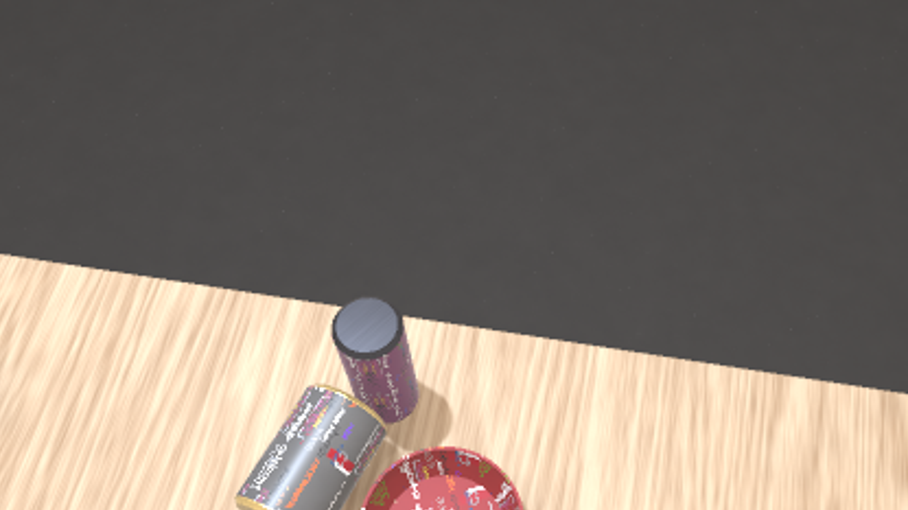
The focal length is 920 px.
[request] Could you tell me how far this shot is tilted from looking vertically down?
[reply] 32 degrees
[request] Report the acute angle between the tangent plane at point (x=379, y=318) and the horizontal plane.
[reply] 1 degree
